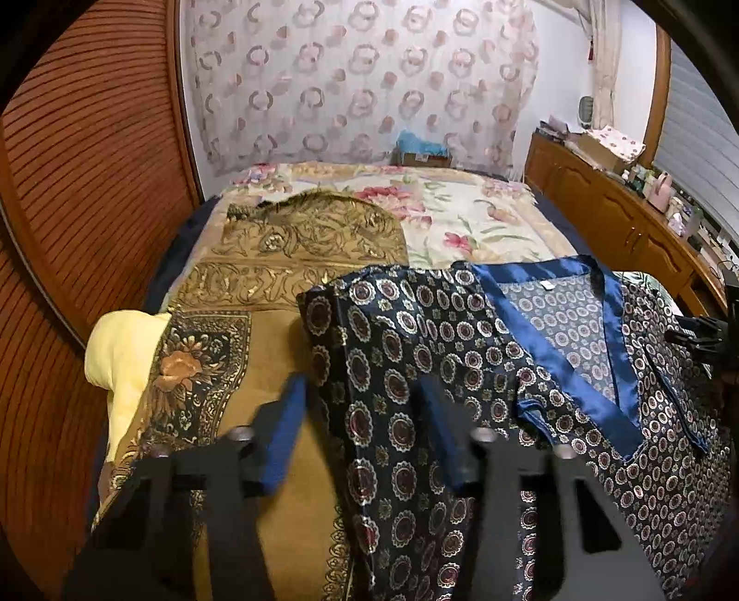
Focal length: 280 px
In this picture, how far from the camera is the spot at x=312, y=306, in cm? Approx. 11.0 cm
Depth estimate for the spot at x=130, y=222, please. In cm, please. Approx. 51.2 cm
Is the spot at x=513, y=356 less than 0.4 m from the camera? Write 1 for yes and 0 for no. 1
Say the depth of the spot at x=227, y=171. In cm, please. Approx. 159.7 cm
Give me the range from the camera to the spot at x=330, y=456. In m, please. Approx. 0.091 m
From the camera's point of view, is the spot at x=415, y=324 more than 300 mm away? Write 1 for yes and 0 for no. 0
